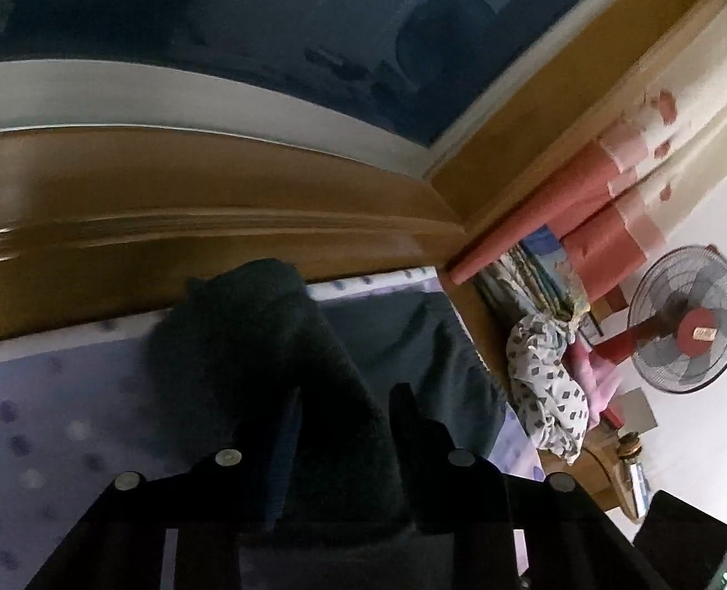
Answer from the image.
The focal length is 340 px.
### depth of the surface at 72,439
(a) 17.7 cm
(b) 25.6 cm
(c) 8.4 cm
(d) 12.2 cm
(d)

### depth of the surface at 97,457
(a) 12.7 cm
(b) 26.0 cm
(a)

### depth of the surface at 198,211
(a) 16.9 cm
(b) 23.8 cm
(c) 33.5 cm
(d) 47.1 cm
(a)

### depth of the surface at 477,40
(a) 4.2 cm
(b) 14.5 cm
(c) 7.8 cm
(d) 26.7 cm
(d)

